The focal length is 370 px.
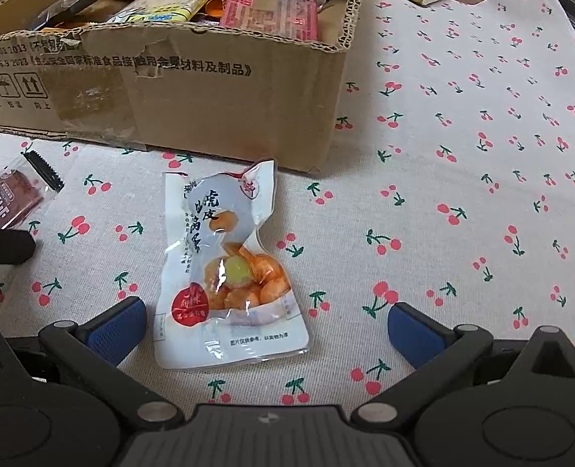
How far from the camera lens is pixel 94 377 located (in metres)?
0.06

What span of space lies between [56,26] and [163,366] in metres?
0.24

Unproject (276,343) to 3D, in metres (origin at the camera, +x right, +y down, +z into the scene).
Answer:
(-0.004, 0.040, 0.132)

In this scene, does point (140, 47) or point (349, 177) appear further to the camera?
point (349, 177)

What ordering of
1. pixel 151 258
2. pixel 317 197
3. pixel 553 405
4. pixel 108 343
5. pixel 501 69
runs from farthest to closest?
1. pixel 501 69
2. pixel 317 197
3. pixel 151 258
4. pixel 108 343
5. pixel 553 405

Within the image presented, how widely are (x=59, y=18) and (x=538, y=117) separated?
37.6cm

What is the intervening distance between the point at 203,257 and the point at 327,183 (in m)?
0.08

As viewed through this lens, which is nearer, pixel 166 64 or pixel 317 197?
pixel 166 64

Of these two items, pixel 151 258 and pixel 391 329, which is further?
pixel 151 258

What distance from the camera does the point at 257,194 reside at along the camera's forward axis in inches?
6.53

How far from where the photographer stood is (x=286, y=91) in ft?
0.47

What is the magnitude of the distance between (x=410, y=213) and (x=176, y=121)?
0.12 metres

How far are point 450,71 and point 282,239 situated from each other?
8.12 inches

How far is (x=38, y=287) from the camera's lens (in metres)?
0.15

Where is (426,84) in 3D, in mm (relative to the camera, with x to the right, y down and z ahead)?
(103, -107, 245)

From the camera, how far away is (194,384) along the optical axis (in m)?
0.14

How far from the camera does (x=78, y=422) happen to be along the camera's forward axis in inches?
1.90

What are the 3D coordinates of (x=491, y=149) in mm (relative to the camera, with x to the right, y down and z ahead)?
(136, -54, 216)

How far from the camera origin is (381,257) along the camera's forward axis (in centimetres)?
17.1

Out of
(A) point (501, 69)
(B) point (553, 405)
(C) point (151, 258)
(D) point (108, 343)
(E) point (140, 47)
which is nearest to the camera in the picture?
(B) point (553, 405)

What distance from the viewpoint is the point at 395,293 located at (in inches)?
6.38

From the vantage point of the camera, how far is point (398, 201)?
0.617ft

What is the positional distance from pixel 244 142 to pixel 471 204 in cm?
12.8
